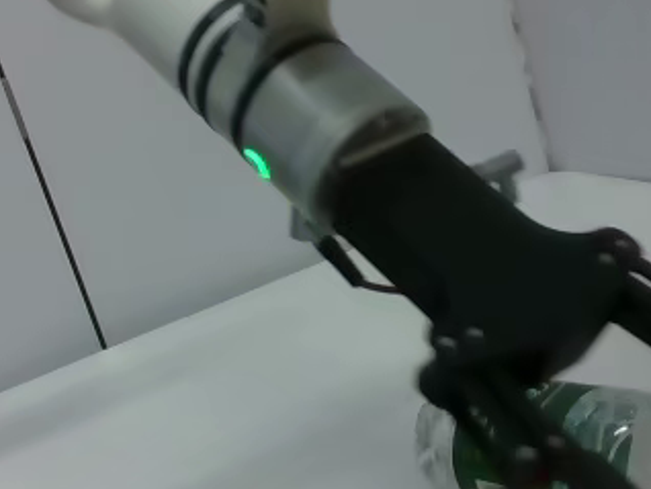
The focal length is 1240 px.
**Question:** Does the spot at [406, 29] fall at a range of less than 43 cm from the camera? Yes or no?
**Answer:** no

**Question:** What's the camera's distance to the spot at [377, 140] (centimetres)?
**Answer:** 44.0 cm

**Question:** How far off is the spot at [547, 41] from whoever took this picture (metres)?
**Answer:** 0.987 m

